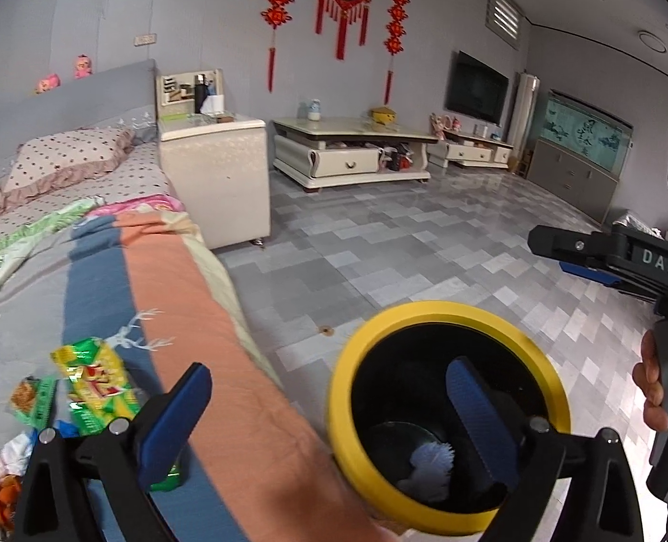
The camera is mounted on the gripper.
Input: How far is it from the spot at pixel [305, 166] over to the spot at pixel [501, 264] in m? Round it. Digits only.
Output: 1.4
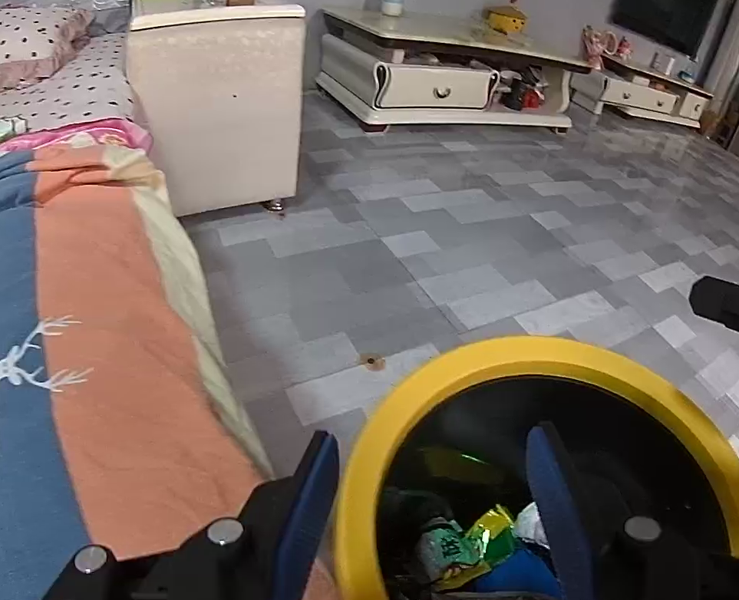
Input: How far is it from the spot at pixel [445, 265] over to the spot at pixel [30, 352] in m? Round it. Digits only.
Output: 1.1
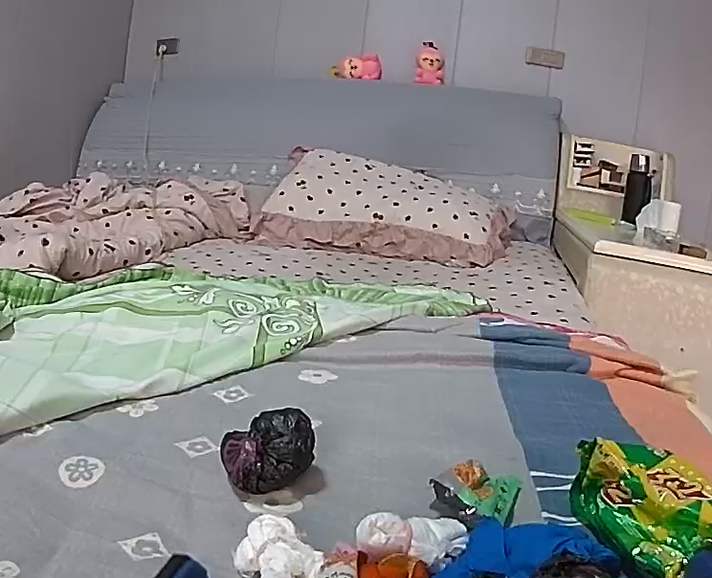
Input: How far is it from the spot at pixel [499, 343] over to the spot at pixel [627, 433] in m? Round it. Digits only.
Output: 0.3
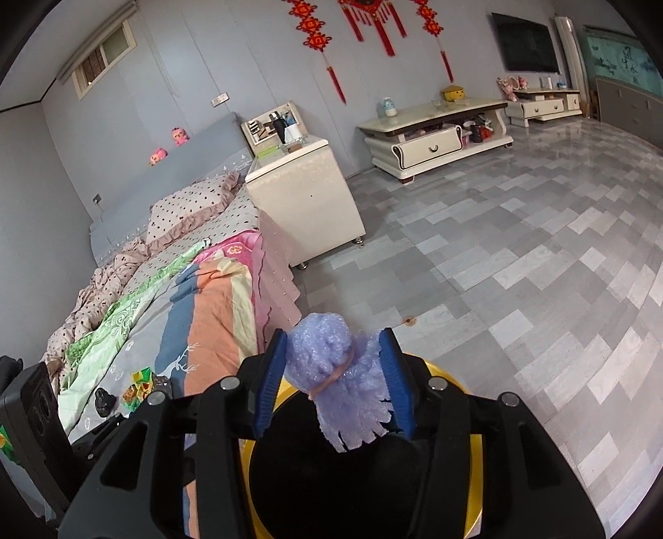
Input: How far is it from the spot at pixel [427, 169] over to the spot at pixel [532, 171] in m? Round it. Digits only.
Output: 0.9
